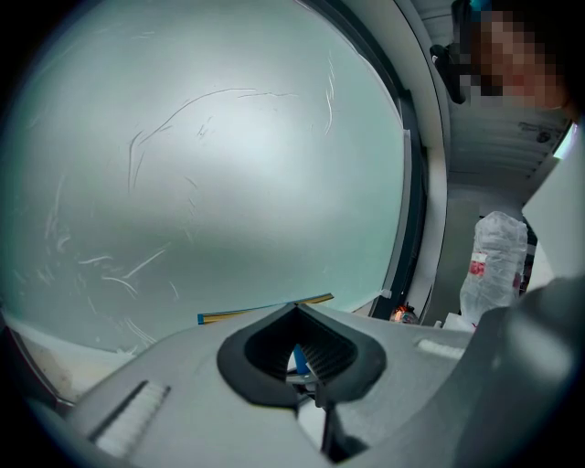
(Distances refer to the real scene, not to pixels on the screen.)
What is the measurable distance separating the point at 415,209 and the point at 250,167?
1008 mm

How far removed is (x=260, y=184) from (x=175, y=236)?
150 mm

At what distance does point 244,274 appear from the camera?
227 mm

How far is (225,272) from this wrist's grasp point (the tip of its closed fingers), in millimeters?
153

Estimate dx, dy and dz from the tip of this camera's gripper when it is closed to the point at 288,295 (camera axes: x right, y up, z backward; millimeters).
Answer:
(-20, -83, -187)

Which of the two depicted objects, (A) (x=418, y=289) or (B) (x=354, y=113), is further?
(A) (x=418, y=289)

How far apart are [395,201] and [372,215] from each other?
353 mm

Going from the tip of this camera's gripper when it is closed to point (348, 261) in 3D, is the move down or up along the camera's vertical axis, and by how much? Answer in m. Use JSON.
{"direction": "down", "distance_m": 0.034}

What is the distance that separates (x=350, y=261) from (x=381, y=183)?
0.373m

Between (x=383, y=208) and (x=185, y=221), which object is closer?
(x=185, y=221)

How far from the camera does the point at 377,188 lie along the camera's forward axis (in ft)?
1.611

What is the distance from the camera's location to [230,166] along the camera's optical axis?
18.4 cm

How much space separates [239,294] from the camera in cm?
22.7

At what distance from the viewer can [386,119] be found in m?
0.512

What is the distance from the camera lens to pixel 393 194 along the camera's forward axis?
64.1 centimetres

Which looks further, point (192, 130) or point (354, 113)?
point (354, 113)

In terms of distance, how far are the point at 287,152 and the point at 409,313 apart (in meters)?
1.305

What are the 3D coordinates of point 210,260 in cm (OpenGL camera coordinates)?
(-12.6, -3.8, -19.0)

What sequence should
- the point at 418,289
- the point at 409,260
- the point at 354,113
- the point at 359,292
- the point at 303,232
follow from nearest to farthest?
the point at 303,232, the point at 354,113, the point at 359,292, the point at 409,260, the point at 418,289

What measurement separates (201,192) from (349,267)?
1.492 feet

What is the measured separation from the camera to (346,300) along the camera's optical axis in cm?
48.9

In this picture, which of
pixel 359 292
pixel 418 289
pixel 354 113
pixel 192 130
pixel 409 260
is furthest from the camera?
pixel 418 289

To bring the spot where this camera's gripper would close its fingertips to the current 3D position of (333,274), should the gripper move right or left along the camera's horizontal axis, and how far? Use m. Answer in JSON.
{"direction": "right", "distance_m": 0.109}

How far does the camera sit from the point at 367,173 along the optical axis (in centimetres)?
42.8

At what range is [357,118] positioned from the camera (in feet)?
1.167

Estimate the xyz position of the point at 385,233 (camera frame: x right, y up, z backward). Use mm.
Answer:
(467, 9, -630)

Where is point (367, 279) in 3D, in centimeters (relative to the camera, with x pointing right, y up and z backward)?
(34.7, -20.6, -58.6)
